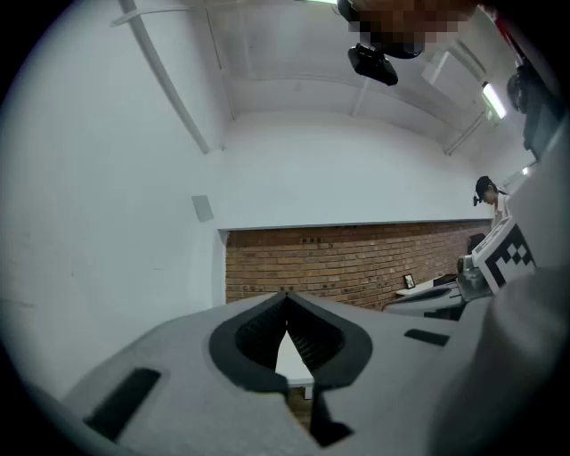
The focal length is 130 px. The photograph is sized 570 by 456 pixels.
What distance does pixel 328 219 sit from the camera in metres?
1.084

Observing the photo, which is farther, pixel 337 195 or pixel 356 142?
pixel 356 142

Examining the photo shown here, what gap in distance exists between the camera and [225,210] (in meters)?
1.110

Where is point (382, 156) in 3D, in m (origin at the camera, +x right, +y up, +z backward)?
(1.173, 0.863, -1.290)

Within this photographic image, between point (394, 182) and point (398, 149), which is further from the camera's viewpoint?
point (398, 149)

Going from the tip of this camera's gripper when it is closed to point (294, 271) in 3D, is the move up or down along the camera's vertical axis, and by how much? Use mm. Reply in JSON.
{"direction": "down", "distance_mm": 324}

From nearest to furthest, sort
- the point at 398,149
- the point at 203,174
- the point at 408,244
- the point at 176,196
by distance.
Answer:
the point at 176,196 → the point at 203,174 → the point at 408,244 → the point at 398,149

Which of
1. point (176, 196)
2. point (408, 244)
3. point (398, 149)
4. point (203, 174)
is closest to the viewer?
point (176, 196)

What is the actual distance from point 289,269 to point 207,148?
135.9 cm

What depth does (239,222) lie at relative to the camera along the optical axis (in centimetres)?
108.5

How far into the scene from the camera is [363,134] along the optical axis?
140.2 centimetres

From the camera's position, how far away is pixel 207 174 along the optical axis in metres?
1.011

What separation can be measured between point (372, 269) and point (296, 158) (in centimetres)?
131.9

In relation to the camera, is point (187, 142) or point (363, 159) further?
point (363, 159)

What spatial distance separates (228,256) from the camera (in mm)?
1163

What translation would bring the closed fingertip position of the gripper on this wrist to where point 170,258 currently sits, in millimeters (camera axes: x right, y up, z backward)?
(-731, -144, -566)

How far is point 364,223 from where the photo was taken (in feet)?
3.622

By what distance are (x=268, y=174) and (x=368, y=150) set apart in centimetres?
121.9

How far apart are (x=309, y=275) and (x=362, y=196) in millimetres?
883

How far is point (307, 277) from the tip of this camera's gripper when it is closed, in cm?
106.9

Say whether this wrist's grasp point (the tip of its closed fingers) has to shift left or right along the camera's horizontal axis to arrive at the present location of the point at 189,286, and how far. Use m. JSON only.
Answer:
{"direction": "left", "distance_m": 0.713}

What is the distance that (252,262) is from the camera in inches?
45.04

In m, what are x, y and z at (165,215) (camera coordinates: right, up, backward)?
(-0.745, 0.072, -0.660)

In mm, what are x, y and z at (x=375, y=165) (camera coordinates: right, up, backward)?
(1005, 698, -1247)

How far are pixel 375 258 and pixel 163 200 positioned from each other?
1735 millimetres

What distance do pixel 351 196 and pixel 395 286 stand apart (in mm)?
988

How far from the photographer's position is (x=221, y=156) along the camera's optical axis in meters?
1.189
